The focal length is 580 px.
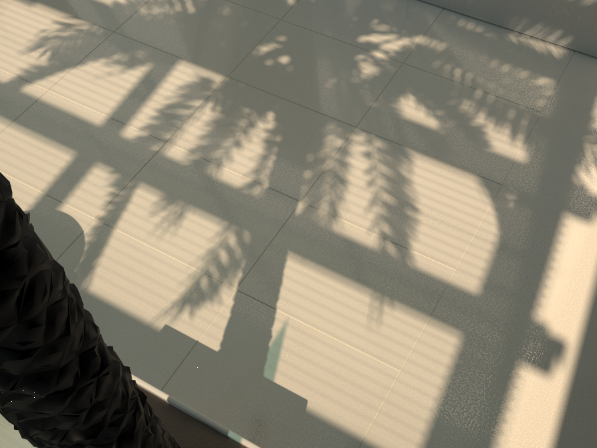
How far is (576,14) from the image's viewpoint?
4.96 meters

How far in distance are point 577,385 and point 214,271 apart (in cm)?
227

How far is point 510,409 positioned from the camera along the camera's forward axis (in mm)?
3146

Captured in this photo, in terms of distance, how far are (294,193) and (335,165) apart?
39cm

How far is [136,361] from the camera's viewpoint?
10.9ft

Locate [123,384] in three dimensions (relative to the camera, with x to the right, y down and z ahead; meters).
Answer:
(-0.40, 0.36, 1.28)

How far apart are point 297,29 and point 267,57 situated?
0.43m

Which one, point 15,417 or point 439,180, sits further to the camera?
point 439,180

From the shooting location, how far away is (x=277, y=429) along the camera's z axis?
3064 mm

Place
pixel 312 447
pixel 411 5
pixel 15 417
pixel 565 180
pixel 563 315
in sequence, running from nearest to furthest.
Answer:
pixel 15 417 < pixel 312 447 < pixel 563 315 < pixel 565 180 < pixel 411 5

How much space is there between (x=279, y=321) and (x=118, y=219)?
1.35 metres

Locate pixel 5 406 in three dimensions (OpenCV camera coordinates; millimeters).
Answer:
(-543, 332, 1023)

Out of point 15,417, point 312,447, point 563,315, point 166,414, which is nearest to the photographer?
point 15,417

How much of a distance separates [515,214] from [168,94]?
2731 millimetres

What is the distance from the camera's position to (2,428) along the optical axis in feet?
10.0

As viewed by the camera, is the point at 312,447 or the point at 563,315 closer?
the point at 312,447

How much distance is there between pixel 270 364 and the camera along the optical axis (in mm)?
3316

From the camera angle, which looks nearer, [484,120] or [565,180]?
[565,180]

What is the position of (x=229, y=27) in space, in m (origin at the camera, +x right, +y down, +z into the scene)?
(-0.58, -1.60, 5.29)

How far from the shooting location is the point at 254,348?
3.38 meters

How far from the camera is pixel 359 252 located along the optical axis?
3.83m

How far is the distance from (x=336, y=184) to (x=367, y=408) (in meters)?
1.67

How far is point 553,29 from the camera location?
5.09 meters
